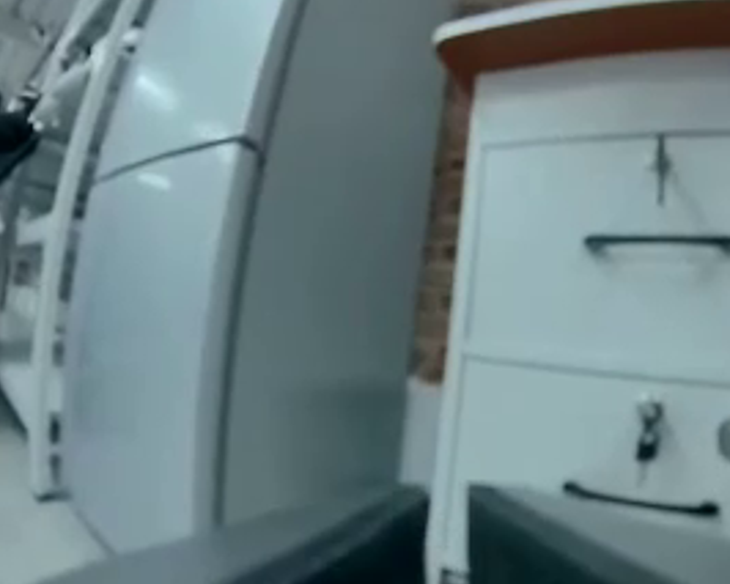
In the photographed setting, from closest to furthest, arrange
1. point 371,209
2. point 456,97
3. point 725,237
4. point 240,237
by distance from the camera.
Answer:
point 725,237 < point 240,237 < point 371,209 < point 456,97

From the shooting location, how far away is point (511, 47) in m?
0.310

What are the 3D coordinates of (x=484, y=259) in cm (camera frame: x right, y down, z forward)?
(10.0, -2.8, 33.6)

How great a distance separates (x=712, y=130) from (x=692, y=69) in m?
0.058

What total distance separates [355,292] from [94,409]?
507 mm

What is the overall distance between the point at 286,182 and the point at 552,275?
1.350ft

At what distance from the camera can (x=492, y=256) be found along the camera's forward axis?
1.087 ft

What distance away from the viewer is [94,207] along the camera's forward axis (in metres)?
0.767

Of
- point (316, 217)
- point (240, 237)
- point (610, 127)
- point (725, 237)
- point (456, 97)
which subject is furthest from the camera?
point (456, 97)

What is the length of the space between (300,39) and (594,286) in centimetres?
55.0

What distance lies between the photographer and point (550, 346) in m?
0.294

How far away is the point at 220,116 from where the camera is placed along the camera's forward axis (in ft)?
1.760

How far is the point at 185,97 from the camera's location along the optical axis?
61.0 cm

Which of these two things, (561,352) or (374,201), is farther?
(374,201)

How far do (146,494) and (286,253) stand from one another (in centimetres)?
40.1

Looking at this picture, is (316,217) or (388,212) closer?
(316,217)

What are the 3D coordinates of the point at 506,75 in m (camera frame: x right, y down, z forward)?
(0.127, -0.205, 0.343)

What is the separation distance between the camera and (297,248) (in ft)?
2.014

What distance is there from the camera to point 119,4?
117.8cm

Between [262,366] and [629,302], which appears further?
[262,366]

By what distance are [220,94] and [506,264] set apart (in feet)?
1.541

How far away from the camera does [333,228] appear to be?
67.7cm

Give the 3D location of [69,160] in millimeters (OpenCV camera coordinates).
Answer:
(-657, -280, 817)
